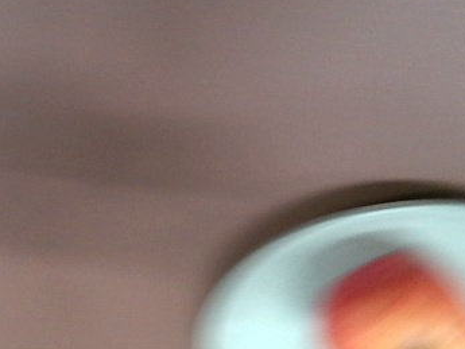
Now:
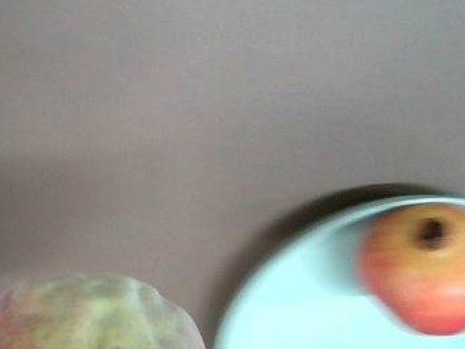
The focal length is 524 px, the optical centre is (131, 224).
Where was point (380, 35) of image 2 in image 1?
out of view
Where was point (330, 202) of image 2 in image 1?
[389, 183]
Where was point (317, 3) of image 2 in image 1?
out of view
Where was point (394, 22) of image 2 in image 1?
out of view
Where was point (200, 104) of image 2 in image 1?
[247, 29]
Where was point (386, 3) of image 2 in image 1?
out of view
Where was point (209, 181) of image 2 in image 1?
[246, 124]
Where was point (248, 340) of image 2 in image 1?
[260, 316]
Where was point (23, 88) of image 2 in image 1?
out of view
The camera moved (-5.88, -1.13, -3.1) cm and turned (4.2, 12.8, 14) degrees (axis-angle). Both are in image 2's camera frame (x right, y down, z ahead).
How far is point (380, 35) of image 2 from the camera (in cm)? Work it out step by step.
In image 1: out of view, so can't triangulate
Depth ≈ 26.8 cm
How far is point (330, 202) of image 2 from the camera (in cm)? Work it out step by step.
In image 1: (389, 183)
Lens distortion: small
Without the rotation = (389, 183) rotated by (-4.2, -12.8, -14) degrees = (245, 180)
Disparity in x = 245 - 330 = -85 px
Pixels from centre = 245 - 131 = 114 px
Depth = (focal length · move right - pixels from centre · move ahead) / disparity = (524 · (-5.88) - 114 · (-3.1)) / (-85) = (-3081.12 - (-353.4)) / (-85) = -2727.72 / (-85) = 32.1 cm
